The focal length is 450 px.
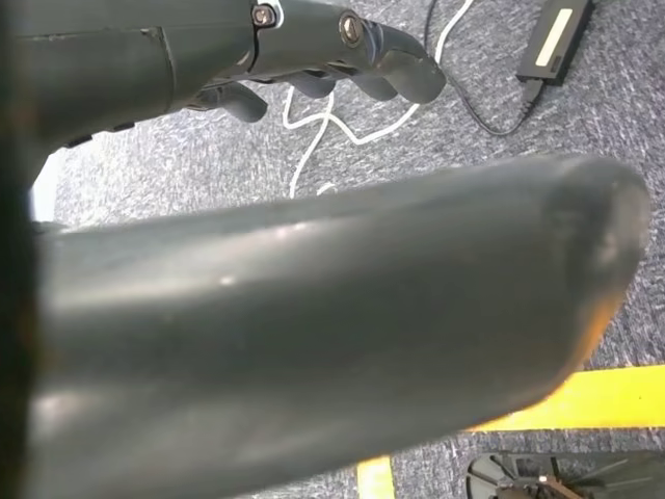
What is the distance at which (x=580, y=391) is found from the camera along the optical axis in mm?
489

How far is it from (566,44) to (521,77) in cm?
6.0

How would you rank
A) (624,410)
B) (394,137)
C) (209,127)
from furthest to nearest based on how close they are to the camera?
(209,127) → (394,137) → (624,410)

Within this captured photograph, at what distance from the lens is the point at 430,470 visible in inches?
21.52

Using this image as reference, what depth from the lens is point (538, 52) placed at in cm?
58.2

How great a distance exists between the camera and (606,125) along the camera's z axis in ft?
1.754

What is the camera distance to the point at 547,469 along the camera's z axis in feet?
1.587

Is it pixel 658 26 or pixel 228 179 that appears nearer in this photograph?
pixel 658 26

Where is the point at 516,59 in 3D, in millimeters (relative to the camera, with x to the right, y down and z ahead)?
(244, -252, 611)

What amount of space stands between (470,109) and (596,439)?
425 mm

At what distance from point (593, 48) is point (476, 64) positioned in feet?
0.462

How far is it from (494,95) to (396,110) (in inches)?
5.60

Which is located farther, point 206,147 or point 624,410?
point 206,147

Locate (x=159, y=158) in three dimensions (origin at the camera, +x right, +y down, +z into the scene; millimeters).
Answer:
(-393, -206, 1002)

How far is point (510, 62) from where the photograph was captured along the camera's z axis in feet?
2.016

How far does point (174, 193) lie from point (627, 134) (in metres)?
0.788

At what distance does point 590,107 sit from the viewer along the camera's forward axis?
0.548 meters

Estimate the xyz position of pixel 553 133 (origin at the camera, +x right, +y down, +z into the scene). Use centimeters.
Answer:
(26.9, -14.1, 56.4)

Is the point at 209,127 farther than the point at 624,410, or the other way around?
the point at 209,127

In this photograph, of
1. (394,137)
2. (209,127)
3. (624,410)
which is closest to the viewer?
(624,410)

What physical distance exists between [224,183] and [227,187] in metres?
0.012

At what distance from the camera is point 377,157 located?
0.691 metres

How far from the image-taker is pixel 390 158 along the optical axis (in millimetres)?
679
